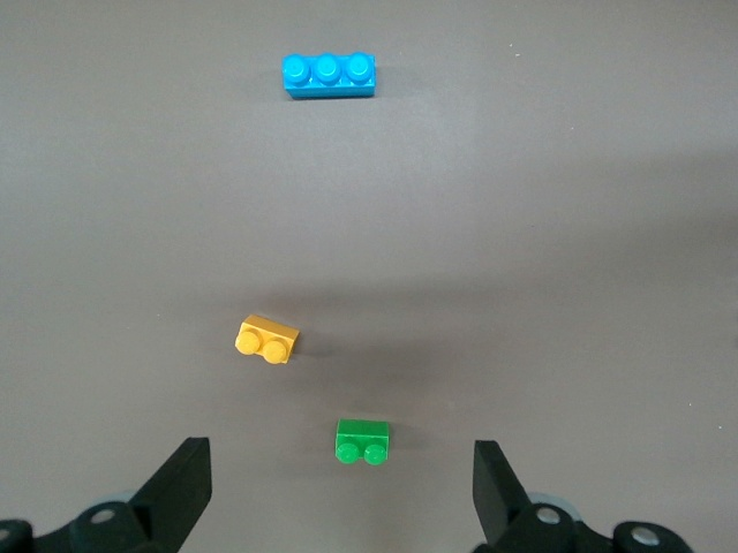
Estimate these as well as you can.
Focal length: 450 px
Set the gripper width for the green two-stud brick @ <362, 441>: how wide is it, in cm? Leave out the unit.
6.3
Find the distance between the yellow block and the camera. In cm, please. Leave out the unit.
50.1
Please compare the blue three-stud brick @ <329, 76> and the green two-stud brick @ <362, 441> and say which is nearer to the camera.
blue three-stud brick
